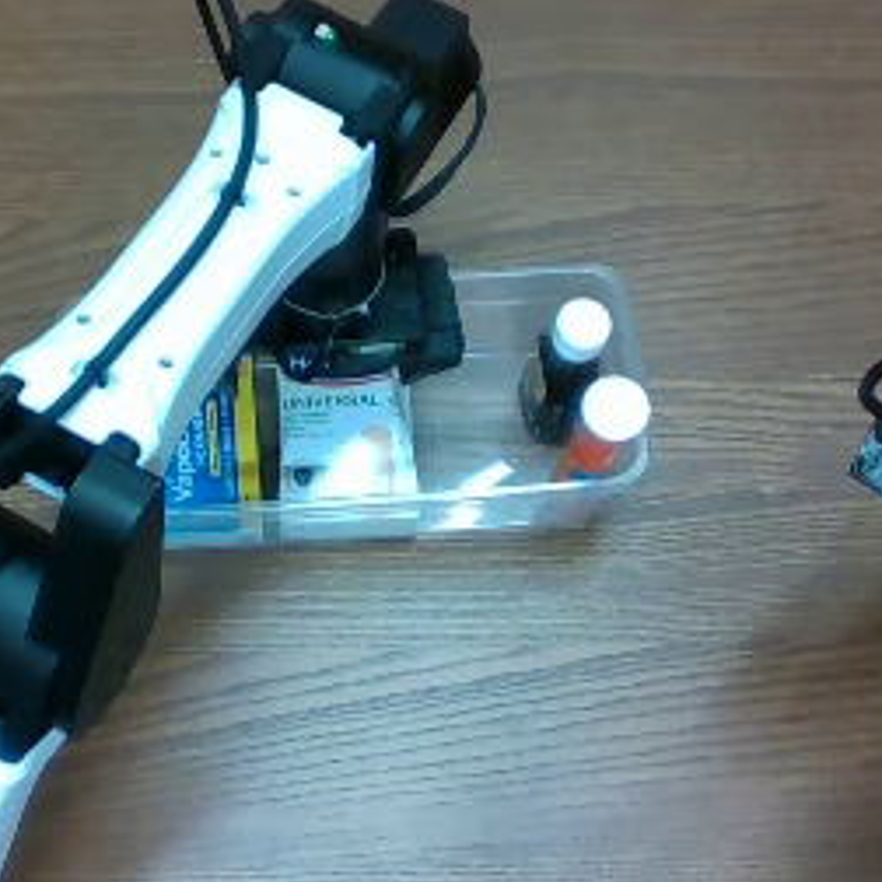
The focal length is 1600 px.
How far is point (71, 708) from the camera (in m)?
0.55
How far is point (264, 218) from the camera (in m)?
0.59
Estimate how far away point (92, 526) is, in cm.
51.5
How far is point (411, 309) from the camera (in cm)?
79.5
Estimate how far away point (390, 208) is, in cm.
67.8
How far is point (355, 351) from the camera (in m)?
0.79
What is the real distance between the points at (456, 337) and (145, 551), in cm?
32.0
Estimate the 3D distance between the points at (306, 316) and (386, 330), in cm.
4.5
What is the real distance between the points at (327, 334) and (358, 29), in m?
0.18
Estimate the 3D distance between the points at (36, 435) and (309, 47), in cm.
20.1
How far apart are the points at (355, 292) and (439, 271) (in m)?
0.10
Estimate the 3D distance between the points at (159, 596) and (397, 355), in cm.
25.3
